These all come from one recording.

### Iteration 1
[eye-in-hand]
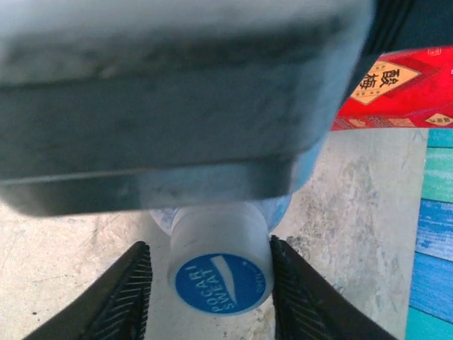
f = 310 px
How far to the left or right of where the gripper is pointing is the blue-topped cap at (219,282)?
I'd say 0.3 centimetres right.


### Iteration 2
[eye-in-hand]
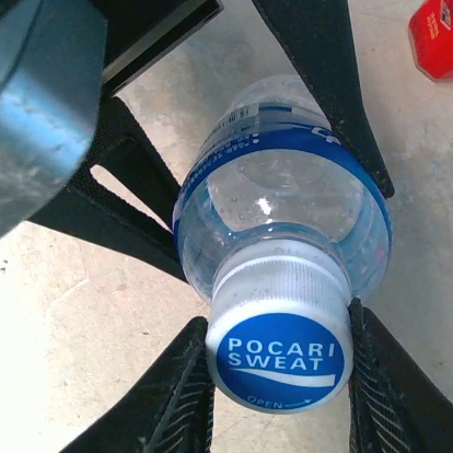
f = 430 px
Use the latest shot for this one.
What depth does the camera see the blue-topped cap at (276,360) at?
That's 8.3 centimetres.


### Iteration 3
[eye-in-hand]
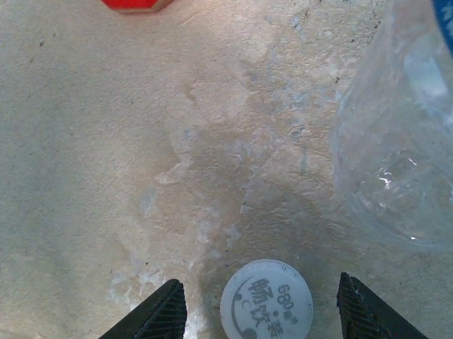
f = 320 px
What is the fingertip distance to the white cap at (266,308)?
About 0.4 centimetres straight-line.

